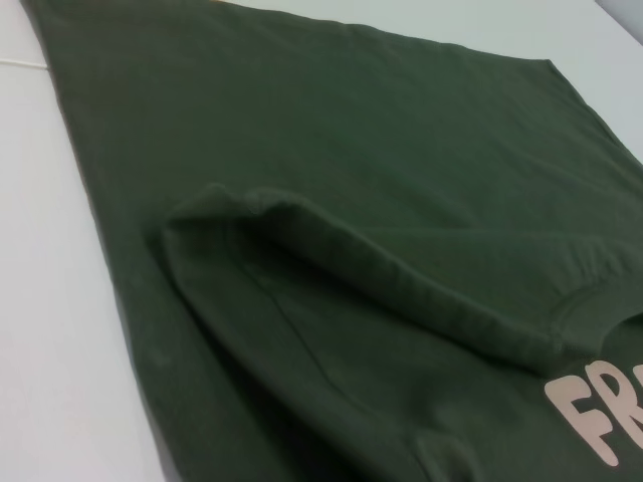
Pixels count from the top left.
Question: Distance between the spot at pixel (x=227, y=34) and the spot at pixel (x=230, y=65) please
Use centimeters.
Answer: Roughly 3.8 centimeters.

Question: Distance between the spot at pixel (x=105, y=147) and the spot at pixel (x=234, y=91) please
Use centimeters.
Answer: Roughly 10.2 centimeters.

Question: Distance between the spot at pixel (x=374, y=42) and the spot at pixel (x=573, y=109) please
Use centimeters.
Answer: Roughly 22.8 centimeters.

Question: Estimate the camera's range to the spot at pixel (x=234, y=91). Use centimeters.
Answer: Roughly 36.3 centimeters from the viewpoint.

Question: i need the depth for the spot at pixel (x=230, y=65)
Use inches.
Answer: Maybe 15.0 inches.

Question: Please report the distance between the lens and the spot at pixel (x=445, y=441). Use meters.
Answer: About 0.246 meters from the camera.

